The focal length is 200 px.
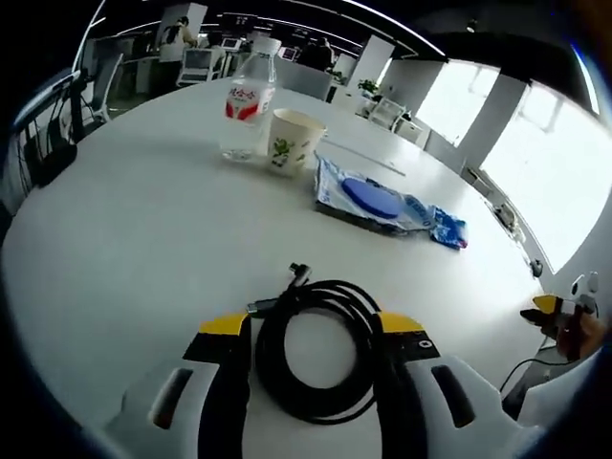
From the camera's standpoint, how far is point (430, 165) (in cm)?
76.5

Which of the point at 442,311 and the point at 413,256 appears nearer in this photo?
the point at 442,311

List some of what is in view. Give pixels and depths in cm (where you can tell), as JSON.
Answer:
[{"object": "paper cup", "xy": [292, 141], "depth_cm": 22.8}, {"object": "blue plastic packet", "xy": [387, 204], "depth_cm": 29.7}, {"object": "coiled black cable", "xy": [316, 349]}, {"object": "water bottle", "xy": [248, 107]}, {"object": "white table", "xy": [143, 239], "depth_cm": 13.5}]

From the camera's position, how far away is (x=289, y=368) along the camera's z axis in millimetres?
111

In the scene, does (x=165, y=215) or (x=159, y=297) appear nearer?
(x=159, y=297)

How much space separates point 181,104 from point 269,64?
1.136ft

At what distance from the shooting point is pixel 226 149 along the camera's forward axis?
9.71 inches

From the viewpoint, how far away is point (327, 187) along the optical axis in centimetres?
26.8

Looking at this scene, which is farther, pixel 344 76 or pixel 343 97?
pixel 344 76

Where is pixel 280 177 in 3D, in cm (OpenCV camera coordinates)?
(-4.3, -6.8, 26.9)

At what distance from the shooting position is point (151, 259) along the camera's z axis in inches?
5.06

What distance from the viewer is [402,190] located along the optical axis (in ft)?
1.315

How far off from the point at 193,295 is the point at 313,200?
7.14 inches

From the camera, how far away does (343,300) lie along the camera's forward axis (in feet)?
0.521

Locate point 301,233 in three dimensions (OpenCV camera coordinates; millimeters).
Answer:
(-11, 7, 212)

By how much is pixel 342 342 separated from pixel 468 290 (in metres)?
0.269

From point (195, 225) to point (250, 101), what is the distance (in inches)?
5.96

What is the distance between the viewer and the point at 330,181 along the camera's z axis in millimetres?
282
